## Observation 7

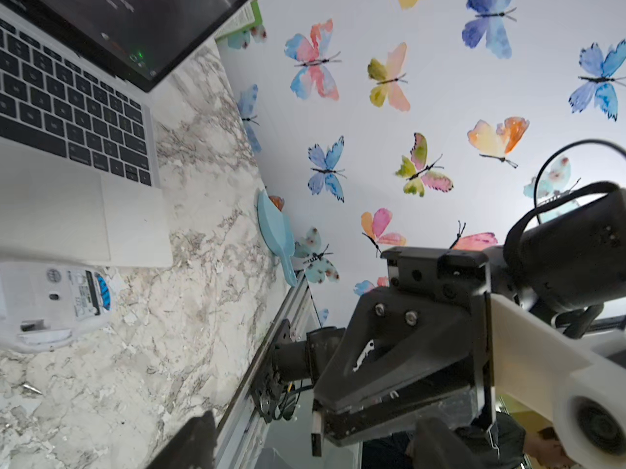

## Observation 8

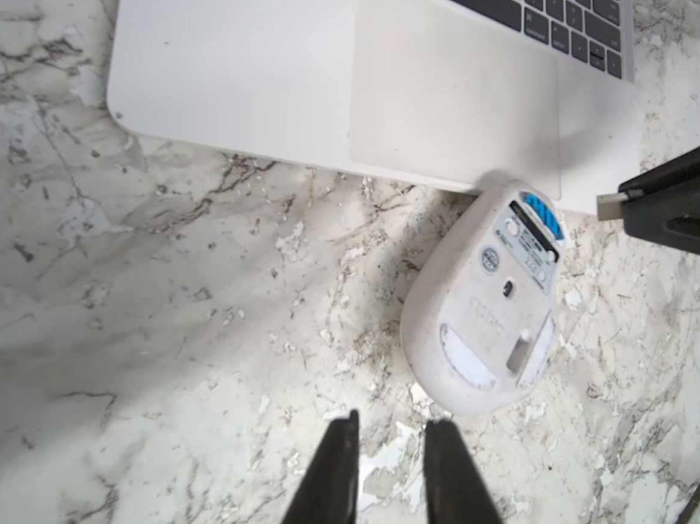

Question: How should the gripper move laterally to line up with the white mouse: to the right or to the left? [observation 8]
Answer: right

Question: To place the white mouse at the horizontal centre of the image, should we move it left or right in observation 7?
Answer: right

